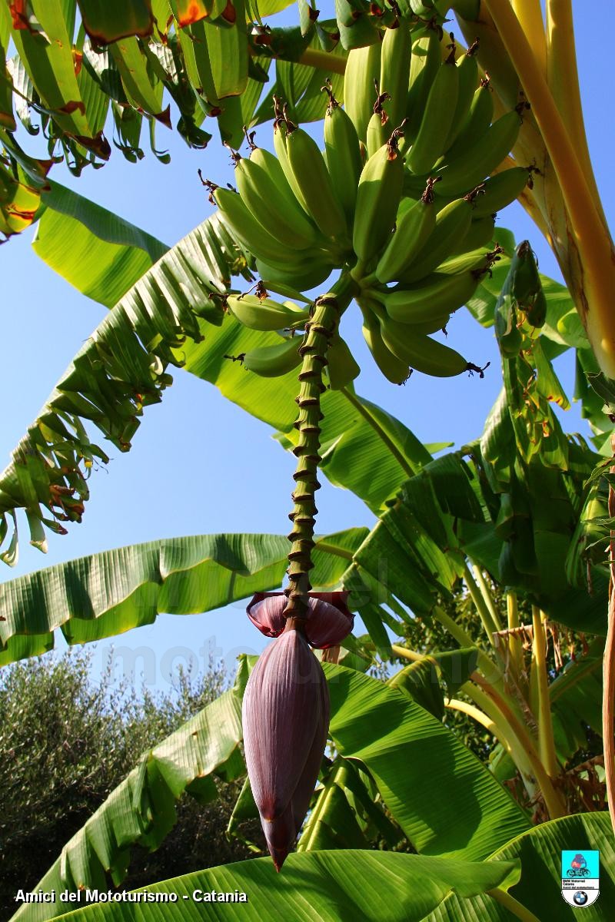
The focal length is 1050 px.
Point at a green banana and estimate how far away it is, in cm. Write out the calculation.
Position in the image: (377, 200)
Edges: (362, 263), (396, 129)
Apparent size = √((396 − 362)² + (263 − 129)²) = 138 px
Actual size ≈ 16.1 cm
Distance from the camera = focal length × actual size / apparent size = 1050 × 16.1 / 138 = 122.5 cm
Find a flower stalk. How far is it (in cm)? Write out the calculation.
Position in the image: (309, 442)
Edges: (292, 617), (342, 276)
Apparent size = √((342 − 292)² + (617 − 276)²) = 345 px
Actual size ≈ 32.1 cm
Distance from the camera = focal length × actual size / apparent size = 1050 × 32.1 / 345 = 97.7 cm
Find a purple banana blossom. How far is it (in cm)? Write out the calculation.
Position in the image: (285, 737)
Edges: (277, 870), (289, 624)
Apparent size = √((289 − 277)² + (870 − 624)²) = 246 px
Actual size ≈ 21.2 cm
Distance from the camera = focal length × actual size / apparent size = 1050 × 21.2 / 246 = 90.5 cm
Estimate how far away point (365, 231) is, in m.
1.23
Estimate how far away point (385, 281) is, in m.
1.26
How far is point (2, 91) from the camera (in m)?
1.48
